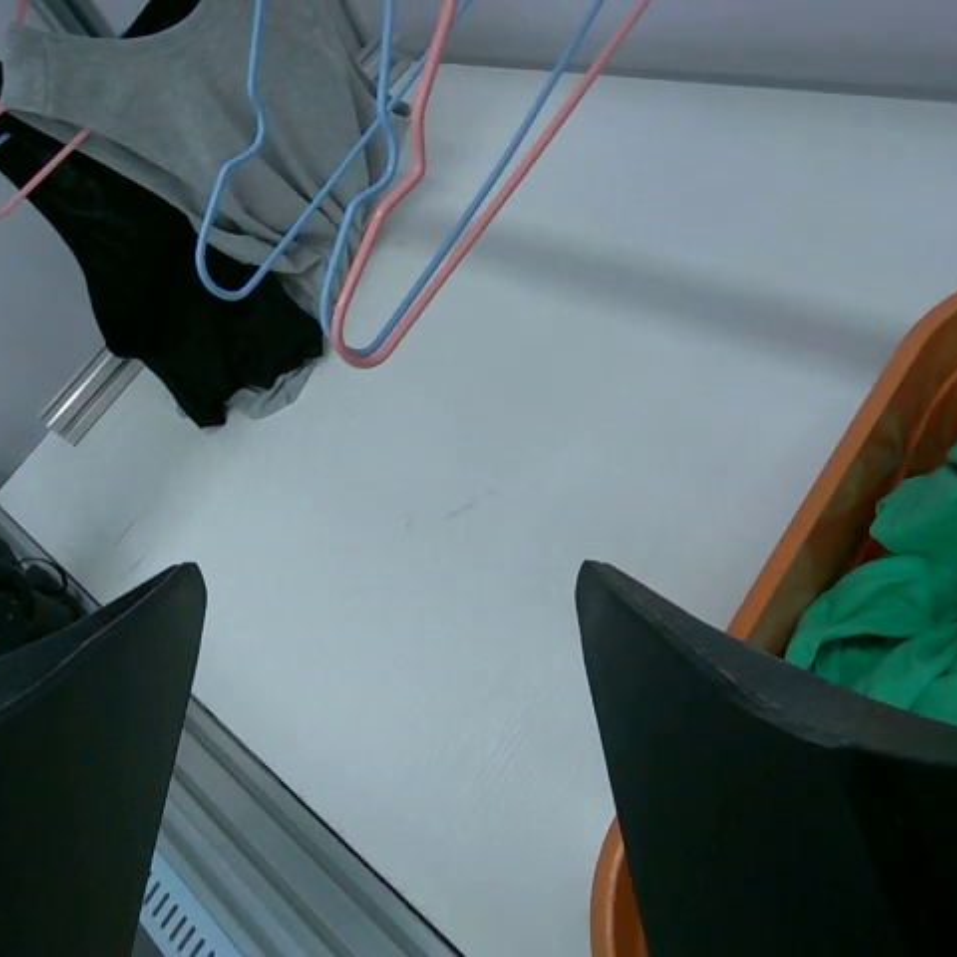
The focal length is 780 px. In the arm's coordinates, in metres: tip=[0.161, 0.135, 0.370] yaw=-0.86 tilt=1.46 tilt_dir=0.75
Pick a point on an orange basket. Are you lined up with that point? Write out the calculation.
Orange basket: at (872, 479)
Where the gripper would land if lowered straight down: (647, 845)
Gap right in the picture ≈ 0.139 m
Gap up in the picture ≈ 0.125 m
Picture right, in the arm's axes = (cos(yaw), sin(yaw)) = (cos(-0.86), sin(-0.86)) = (0.652, -0.758)
Picture up, in the arm's axes = (-sin(yaw), cos(yaw)) = (0.758, 0.652)
Move = gap right × picture right + gap up × picture up = 0.139 × (0.652, -0.758) + 0.125 × (0.758, 0.652) = (0.185, -0.024) m
New position = tip + move = (0.161, 0.135) + (0.185, -0.024) = (0.346, 0.111) m
Distance to move = √(0.185² + (-0.024)²) = 0.187 m
Lined up (within 0.02 m)? 0.187 ≥ 0.02, so no
